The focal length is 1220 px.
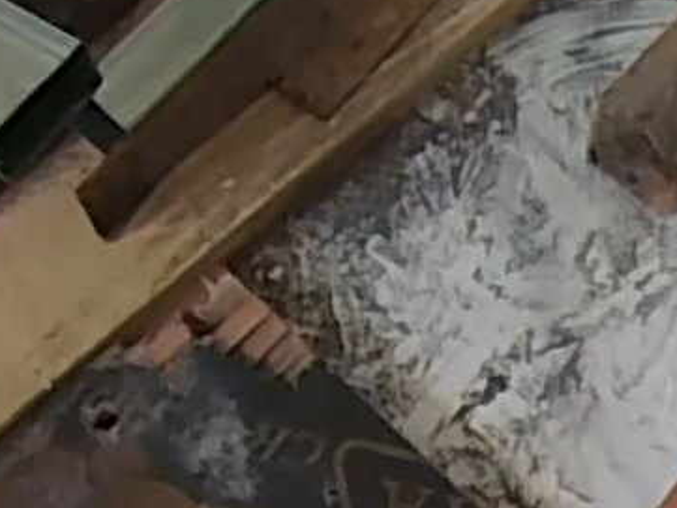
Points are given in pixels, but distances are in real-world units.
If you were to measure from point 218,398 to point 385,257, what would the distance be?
0.089 m

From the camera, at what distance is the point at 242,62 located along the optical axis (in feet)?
1.634

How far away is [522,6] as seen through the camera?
0.548 meters

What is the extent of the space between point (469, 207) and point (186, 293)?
0.391ft

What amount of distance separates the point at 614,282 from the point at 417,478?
0.379 ft

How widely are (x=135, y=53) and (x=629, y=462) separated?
0.238 m

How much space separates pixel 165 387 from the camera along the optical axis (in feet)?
1.527

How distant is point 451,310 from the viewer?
1.589 ft

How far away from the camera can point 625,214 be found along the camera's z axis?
49.8cm

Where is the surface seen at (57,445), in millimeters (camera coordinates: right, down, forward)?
(-101, 69, 462)

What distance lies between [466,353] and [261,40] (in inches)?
5.97

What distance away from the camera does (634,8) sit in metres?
0.542

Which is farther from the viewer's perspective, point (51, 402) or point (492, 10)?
point (492, 10)

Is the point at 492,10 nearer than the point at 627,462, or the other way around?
the point at 627,462

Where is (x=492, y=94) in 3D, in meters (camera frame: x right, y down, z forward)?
(0.068, -0.070, 0.530)

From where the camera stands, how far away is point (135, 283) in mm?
482

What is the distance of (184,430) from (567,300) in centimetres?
15.5

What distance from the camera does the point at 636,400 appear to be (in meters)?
0.461

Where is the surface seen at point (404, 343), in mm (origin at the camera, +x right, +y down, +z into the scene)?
(26, 35, 479)

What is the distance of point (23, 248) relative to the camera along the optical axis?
490 millimetres

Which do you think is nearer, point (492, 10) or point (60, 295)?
point (60, 295)
